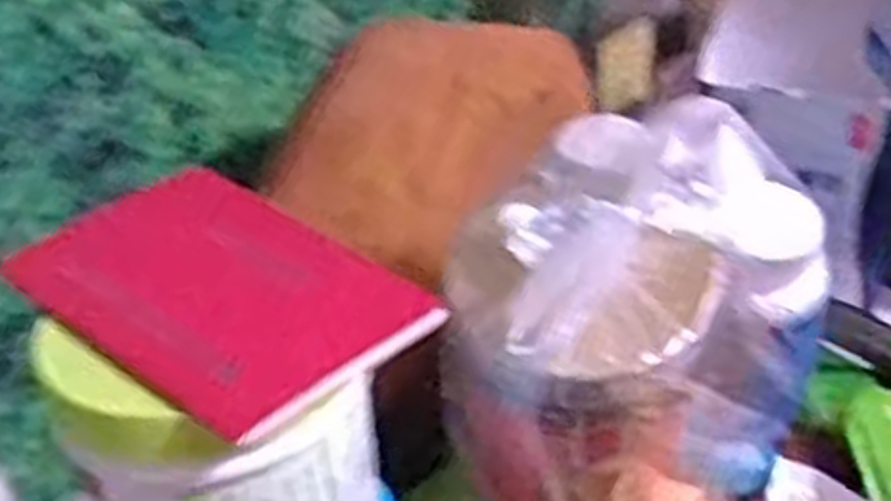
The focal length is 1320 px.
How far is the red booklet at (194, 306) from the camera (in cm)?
41.9
